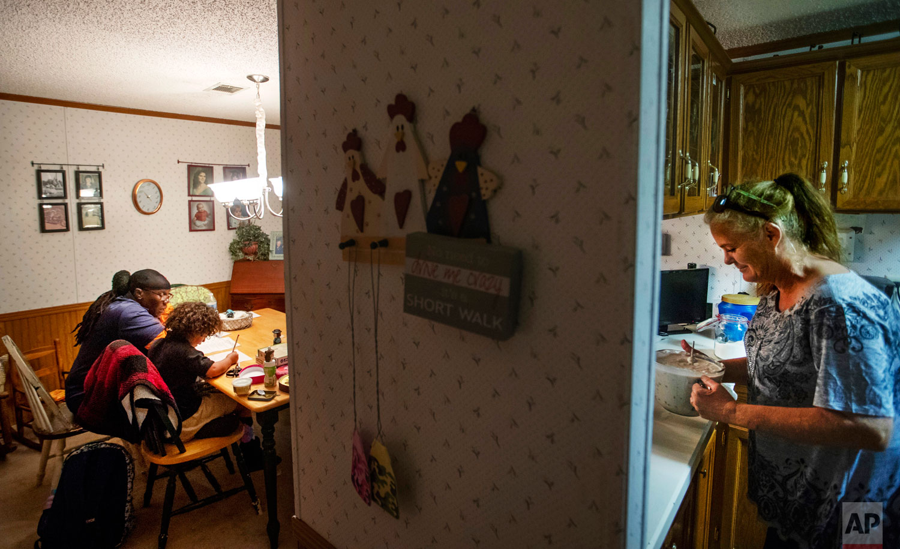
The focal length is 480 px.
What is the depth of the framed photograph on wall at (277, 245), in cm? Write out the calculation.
Edge pixels: (276, 231), (276, 260)
Real span ≈ 37.4 cm
Span in pixels = 260 - 231 = 29 px
Distance from the camera = focal length × real span / span in pixels = 480 × 37.4 / 29 = 619.0 cm
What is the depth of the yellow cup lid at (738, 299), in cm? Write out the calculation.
Edge pixels: (721, 297), (759, 300)
Real span ≈ 21.7 cm
Span in pixels = √((759 - 721)² + (300 - 297)²) = 38 px
Distance from the camera = focal length × real span / span in pixels = 480 × 21.7 / 38 = 274.1 cm
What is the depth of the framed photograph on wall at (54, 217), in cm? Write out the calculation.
Edge pixels: (39, 217), (68, 217)
Real span ≈ 26.4 cm
Span in pixels = 68 - 39 = 29 px
Distance from the camera = focal length × real span / span in pixels = 480 × 26.4 / 29 = 437.0 cm
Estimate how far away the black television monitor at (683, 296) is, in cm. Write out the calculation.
Edge pixels: (683, 269), (683, 333)
Real span ≈ 36.5 cm
Span in pixels = 333 - 269 = 64 px
Distance from the camera = focal length × real span / span in pixels = 480 × 36.5 / 64 = 273.8 cm
